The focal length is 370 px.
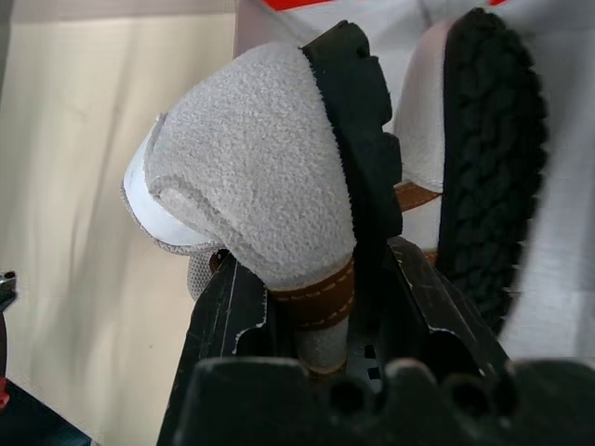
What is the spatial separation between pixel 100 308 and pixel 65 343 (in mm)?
66

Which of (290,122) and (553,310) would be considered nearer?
(290,122)

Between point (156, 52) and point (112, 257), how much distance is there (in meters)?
0.171

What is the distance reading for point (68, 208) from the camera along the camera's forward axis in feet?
1.103

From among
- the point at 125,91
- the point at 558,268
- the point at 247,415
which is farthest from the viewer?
the point at 125,91

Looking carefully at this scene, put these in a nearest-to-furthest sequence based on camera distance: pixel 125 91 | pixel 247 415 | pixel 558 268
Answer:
1. pixel 247 415
2. pixel 558 268
3. pixel 125 91

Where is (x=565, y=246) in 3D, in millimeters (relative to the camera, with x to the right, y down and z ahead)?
(115, 10, 154)

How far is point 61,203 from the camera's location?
0.341 meters

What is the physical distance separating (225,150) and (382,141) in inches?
1.16

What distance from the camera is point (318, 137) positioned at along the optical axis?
0.060 meters

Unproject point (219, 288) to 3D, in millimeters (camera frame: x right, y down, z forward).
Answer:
(-14, 12, 69)

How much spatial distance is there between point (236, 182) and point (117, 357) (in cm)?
31.2

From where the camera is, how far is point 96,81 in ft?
1.033

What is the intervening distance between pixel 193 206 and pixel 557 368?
6.4 cm

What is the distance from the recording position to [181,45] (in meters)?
0.269

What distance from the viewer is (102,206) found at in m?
0.315

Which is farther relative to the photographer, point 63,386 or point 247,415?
point 63,386

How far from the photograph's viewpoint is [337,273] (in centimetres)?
6.2

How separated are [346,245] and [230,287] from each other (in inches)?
0.92

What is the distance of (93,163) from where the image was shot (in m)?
0.319

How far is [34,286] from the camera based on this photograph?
1.183 ft

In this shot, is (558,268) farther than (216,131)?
Yes

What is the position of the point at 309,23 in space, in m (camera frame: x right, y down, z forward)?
(0.008, -0.102, 0.186)
